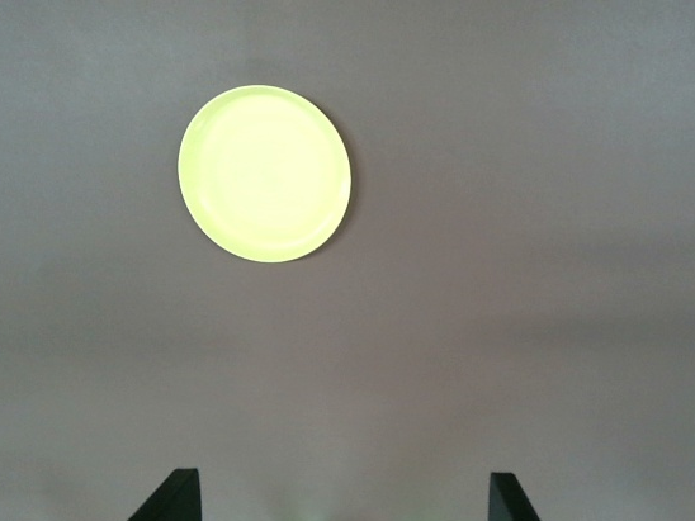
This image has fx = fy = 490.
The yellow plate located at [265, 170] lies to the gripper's left.
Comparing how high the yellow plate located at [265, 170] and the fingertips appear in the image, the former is higher.
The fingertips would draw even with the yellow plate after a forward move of 0.397 m.
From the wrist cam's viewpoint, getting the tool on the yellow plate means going up.
